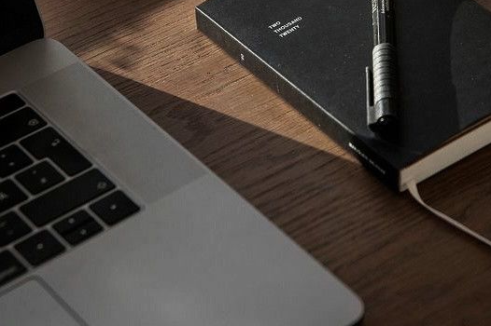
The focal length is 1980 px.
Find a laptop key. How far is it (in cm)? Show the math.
Position in the image: (66, 197)
Endpoints: (27, 216), (107, 178)
Span in pixels = sqrt((107 - 27)^2 + (216 - 178)^2) = 89 px
Physical span ≈ 4.4 cm
Depth = focal length * physical span / span in pixels = 1980 * 4.4 / 89 = 97.9 cm
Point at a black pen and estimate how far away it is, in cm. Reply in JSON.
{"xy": [381, 41], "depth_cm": 105.5}
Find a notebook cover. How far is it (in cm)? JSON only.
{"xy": [335, 47], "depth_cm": 106.5}
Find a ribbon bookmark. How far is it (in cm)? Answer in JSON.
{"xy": [464, 226], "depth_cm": 98.1}
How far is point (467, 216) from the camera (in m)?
0.99
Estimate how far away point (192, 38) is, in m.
1.10
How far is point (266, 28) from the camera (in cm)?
108.2
